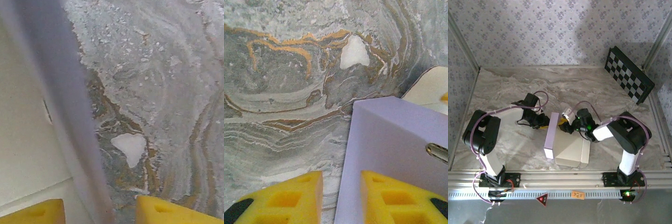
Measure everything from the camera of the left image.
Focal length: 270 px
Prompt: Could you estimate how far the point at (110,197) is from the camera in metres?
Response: 0.136 m

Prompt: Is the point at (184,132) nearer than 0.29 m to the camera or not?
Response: Yes

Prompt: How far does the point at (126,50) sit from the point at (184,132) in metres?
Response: 0.080 m

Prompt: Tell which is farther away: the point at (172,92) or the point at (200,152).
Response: The point at (172,92)

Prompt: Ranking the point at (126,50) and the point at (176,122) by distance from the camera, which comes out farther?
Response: The point at (126,50)

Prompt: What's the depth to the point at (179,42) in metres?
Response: 0.202 m

